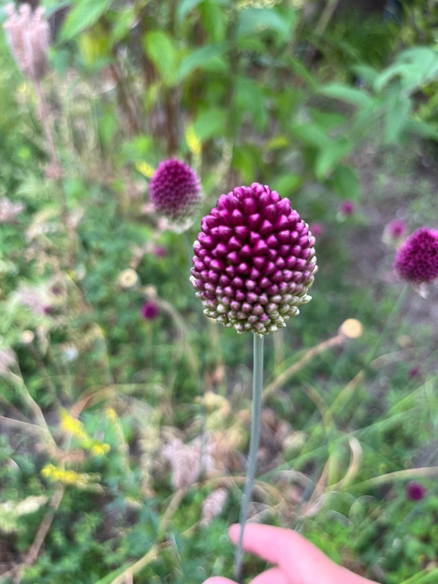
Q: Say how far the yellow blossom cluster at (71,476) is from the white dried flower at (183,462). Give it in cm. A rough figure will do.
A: Around 10 centimetres, point to point.
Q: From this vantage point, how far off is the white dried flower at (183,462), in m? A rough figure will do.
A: Depth: 0.45 metres.
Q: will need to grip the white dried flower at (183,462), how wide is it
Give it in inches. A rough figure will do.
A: About 1 inch across.
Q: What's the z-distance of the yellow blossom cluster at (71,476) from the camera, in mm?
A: I'd estimate 398 millimetres.
